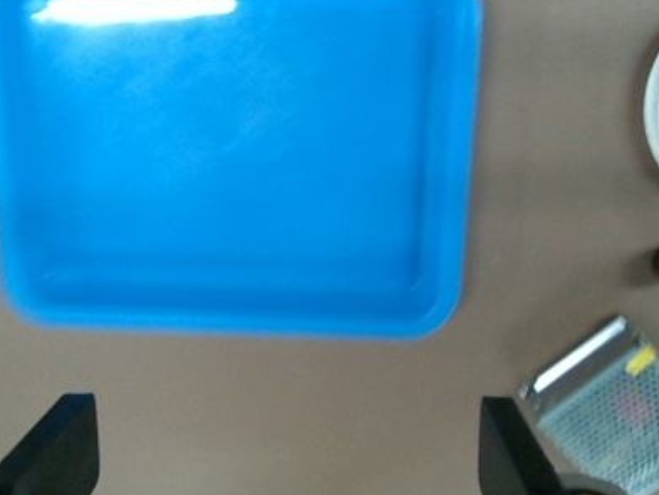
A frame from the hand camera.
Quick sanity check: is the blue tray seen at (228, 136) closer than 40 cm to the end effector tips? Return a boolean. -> True
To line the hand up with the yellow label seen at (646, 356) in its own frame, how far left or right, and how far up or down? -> Right 23.8 cm and down 8.6 cm.
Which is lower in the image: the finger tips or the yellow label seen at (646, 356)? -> The finger tips.
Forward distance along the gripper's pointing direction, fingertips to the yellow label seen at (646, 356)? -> 29.5 cm.
